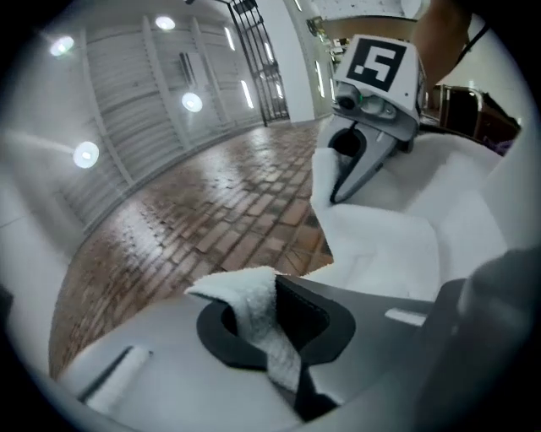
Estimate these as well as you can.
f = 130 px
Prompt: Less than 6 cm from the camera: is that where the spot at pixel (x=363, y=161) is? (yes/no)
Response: no

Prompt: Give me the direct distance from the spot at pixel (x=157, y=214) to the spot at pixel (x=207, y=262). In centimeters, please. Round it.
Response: 56 cm

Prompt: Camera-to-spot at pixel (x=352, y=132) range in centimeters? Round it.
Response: 13 cm

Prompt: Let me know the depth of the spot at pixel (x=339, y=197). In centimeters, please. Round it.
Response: 15 cm

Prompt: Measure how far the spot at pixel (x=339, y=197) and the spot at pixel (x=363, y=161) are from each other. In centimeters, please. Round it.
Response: 5 cm

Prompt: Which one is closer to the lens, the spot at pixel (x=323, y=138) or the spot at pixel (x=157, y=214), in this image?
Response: the spot at pixel (x=323, y=138)

